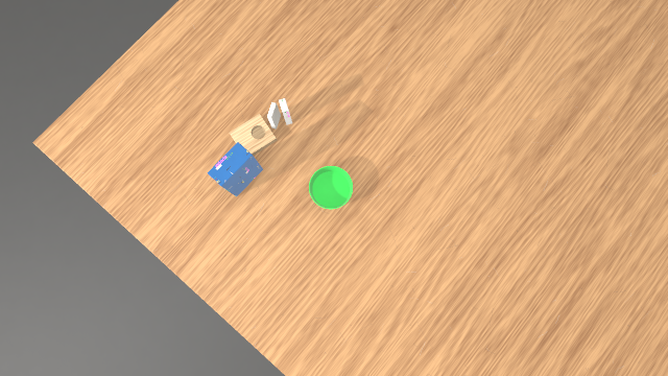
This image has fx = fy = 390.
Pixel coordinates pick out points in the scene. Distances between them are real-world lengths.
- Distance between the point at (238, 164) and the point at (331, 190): 16 cm
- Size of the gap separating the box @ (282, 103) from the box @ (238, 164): 8 cm
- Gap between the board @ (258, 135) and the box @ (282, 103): 3 cm
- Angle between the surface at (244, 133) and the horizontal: 0 deg
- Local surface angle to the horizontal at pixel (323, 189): 0 deg
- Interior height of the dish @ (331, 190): 2 cm
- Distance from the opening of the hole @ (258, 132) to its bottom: 1 cm
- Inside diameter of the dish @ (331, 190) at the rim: 7 cm
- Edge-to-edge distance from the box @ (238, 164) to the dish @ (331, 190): 8 cm
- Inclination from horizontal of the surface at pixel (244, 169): 89 deg
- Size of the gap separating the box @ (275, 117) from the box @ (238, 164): 6 cm
